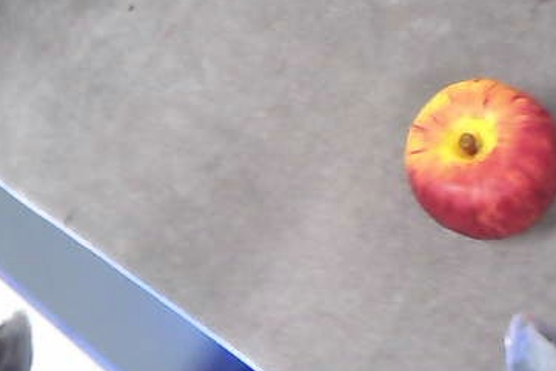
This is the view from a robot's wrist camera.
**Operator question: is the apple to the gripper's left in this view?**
no

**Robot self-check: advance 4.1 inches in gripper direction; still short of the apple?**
yes

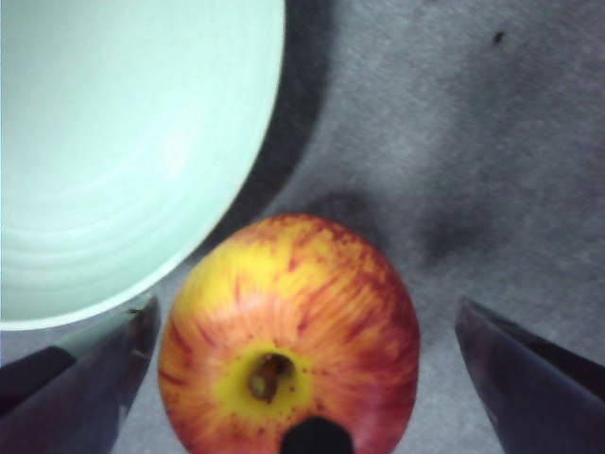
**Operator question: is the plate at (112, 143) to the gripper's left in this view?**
yes

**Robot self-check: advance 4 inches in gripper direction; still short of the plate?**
no

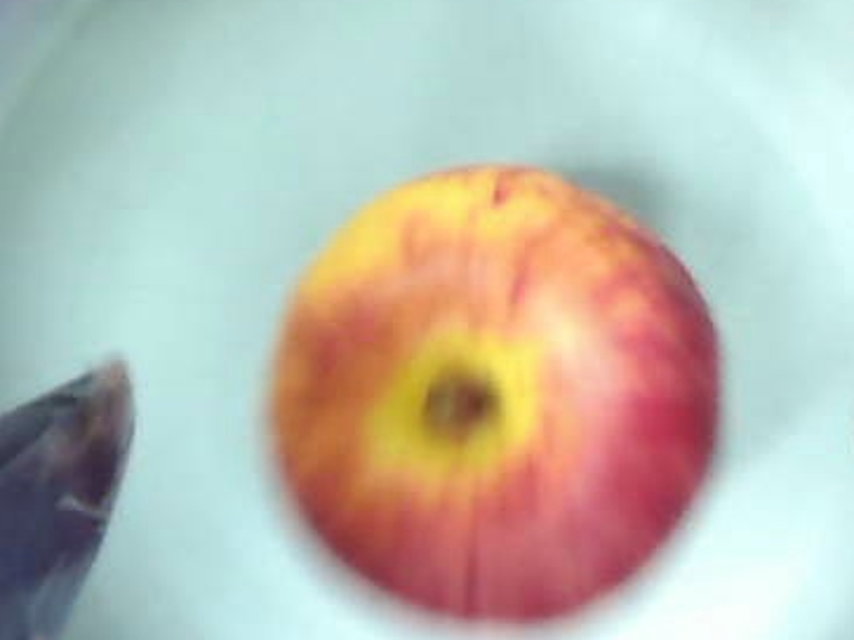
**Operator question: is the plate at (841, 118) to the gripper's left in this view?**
no

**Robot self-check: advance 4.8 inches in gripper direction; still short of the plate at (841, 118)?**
no

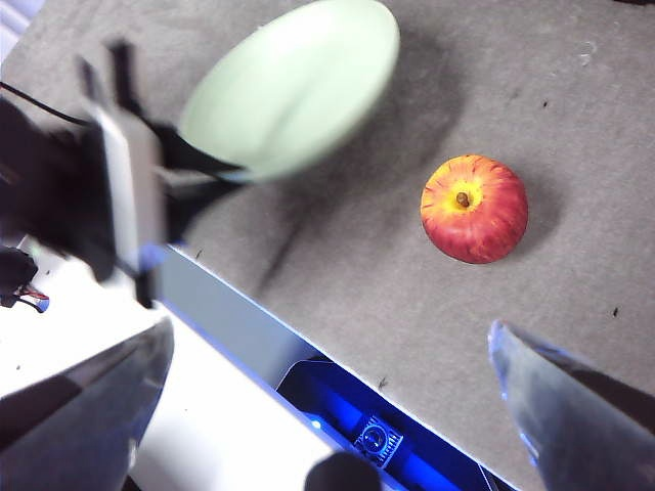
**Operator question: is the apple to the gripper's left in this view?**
no

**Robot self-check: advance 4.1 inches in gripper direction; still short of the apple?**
yes

